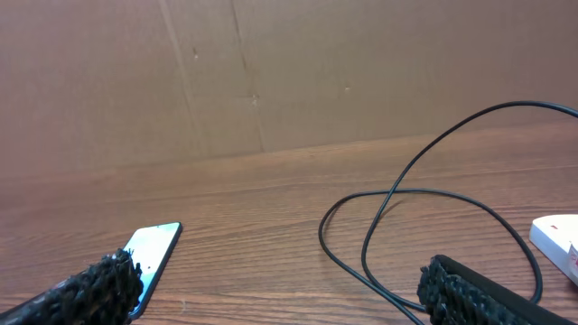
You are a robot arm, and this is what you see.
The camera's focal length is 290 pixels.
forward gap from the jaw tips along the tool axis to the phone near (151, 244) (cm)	25.1
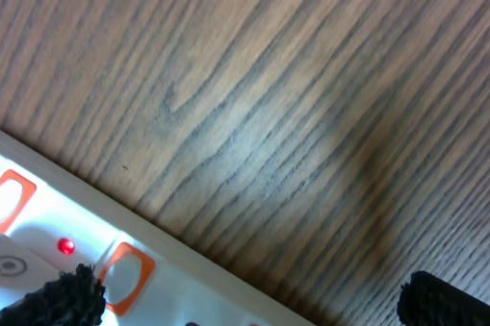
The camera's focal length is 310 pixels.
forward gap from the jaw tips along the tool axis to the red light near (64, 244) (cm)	1.8
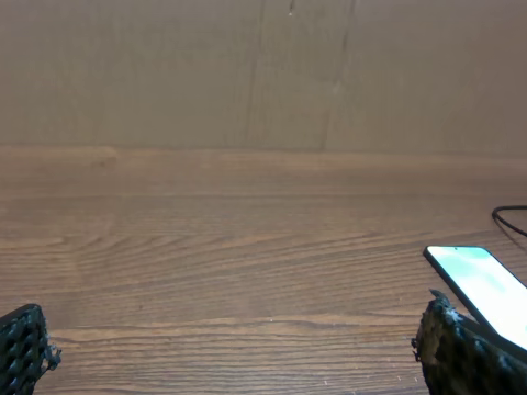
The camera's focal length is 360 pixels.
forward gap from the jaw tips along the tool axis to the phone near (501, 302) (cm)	19.1
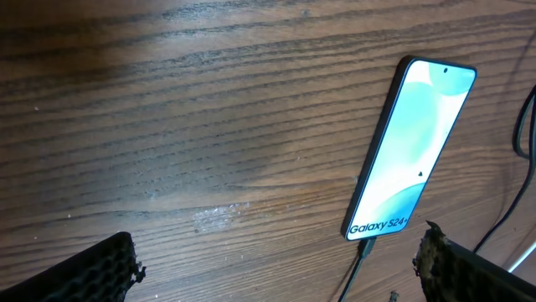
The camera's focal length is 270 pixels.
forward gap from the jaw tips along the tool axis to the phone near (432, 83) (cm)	12.1
